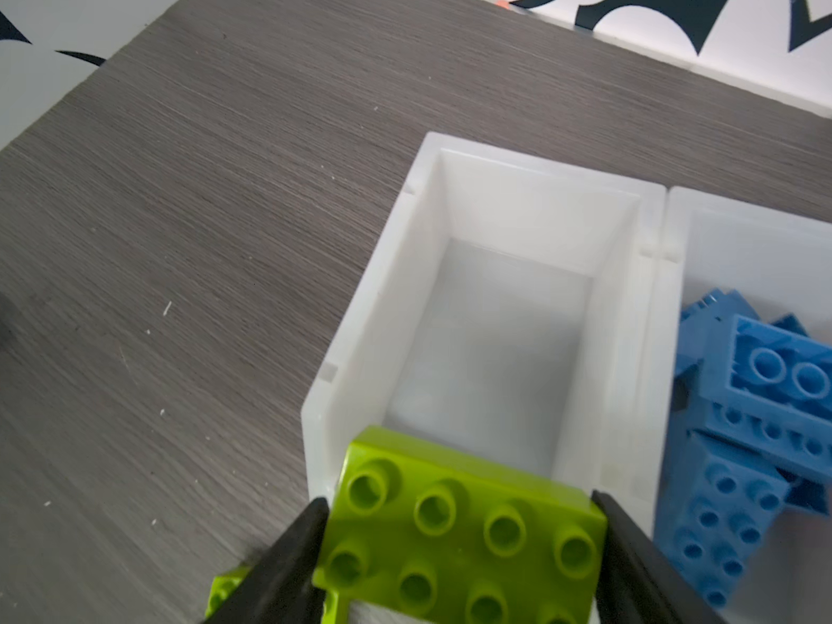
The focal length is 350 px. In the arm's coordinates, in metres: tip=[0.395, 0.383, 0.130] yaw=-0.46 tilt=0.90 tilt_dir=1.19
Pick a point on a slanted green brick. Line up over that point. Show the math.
Slanted green brick: at (459, 539)
Where the gripper would land: (457, 511)
Error right in the image ≈ 0.003 m
Error up in the image ≈ -0.003 m
Image right, in the arm's axes = (cos(yaw), sin(yaw)) = (cos(-0.46), sin(-0.46)) = (0.896, -0.444)
Image up, in the arm's axes = (-sin(yaw), cos(yaw)) = (0.444, 0.896)
Move = error right * image right + error up * image up = 0.003 * (0.896, -0.444) + (-0.003) * (0.444, 0.896) = (0.001, -0.004) m
New position = tip + move = (0.395, 0.383) + (0.001, -0.004) = (0.396, 0.379) m
Length of the move = sqrt(0.001^2 + (-0.004)^2) = 0.004 m
Already lined up (within 0.02 m)? 0.004 < 0.02, so yes
